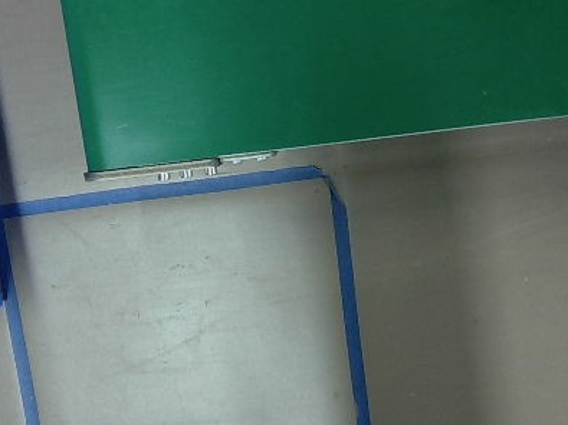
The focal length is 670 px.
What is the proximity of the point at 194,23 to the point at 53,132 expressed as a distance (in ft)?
0.468

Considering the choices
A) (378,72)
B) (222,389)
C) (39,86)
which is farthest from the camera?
(222,389)

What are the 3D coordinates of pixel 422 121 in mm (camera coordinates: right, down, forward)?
(80, -53, 385)

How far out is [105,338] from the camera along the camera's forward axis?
47.9 cm

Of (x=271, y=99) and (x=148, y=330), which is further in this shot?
(x=148, y=330)

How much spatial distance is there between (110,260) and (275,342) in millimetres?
131

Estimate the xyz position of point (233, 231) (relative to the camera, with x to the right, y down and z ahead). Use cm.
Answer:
(-3.5, 1.4, 46.8)

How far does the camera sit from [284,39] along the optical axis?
0.382m

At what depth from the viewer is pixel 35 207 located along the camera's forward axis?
1.531ft

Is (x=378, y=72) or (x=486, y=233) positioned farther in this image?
(x=486, y=233)

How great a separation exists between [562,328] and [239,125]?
0.276 meters

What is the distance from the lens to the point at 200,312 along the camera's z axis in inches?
18.76

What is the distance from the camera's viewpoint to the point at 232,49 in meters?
0.383

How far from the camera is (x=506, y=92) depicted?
1.256 feet

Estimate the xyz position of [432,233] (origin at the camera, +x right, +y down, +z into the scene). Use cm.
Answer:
(10.4, 1.5, 46.7)

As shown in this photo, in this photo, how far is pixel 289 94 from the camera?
0.385 meters

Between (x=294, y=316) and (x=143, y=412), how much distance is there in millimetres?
132

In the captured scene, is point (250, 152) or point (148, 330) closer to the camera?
point (250, 152)

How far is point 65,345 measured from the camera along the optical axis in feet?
1.576

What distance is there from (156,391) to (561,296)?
0.978 ft

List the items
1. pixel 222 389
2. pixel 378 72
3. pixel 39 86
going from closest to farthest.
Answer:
pixel 378 72, pixel 39 86, pixel 222 389

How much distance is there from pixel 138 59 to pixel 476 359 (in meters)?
0.310

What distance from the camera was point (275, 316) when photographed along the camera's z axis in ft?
1.563
